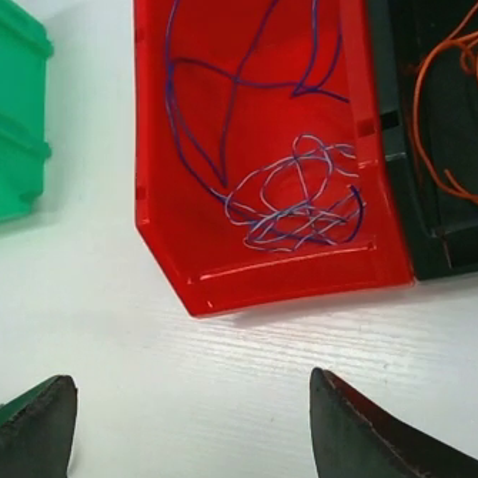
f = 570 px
Q: Assume the black bin at pixel (415, 2) stays where it is. Does the gripper need to move right to align with it? Yes or no?
A: yes
Q: To get to the glossy red plastic bin at pixel (219, 276), what vertical direction in the photo does the black bin at pixel (415, 2) need to move in?
A: down
Q: Is the glossy red plastic bin at pixel (219, 276) to the left or right of the black bin at pixel (415, 2) in the image?
A: left
